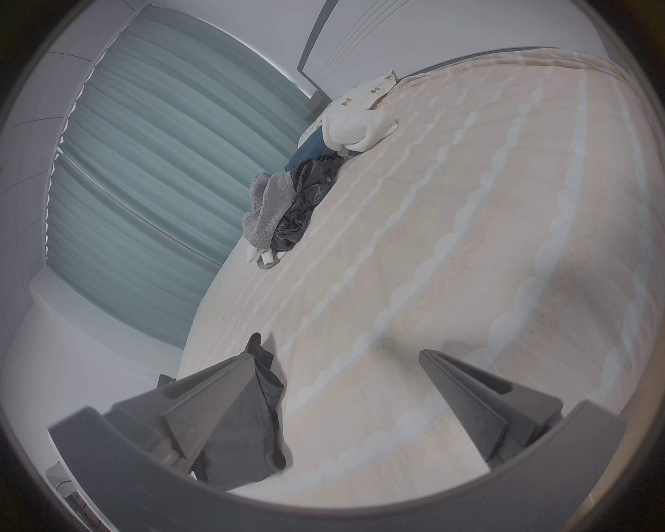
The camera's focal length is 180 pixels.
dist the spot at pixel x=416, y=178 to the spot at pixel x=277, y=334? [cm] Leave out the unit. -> 29.2
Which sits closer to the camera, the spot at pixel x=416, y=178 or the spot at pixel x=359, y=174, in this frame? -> spot at pixel x=416, y=178
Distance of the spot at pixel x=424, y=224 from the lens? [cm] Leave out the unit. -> 16.4
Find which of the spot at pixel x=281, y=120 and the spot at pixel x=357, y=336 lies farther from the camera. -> spot at pixel x=281, y=120
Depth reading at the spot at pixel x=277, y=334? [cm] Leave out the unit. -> 25.5
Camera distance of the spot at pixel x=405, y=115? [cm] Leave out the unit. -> 32.5
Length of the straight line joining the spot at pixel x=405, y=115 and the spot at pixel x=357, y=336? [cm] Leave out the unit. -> 47.2
